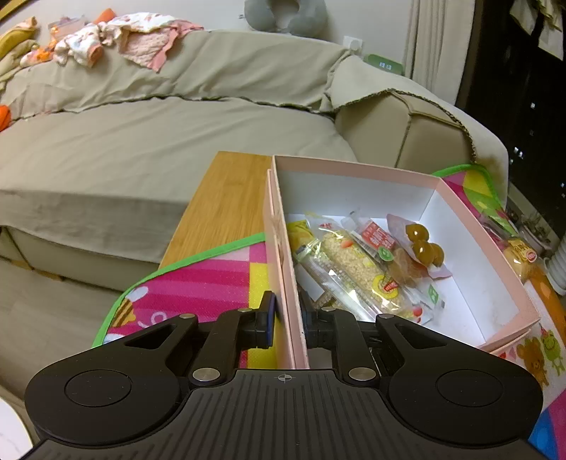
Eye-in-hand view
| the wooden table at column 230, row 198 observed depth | 288 millimetres |
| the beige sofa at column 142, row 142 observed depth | 506 millimetres |
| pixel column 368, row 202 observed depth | 244 millimetres |
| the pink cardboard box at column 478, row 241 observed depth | 191 millimetres |
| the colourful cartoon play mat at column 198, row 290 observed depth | 181 millimetres |
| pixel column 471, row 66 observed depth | 512 millimetres |
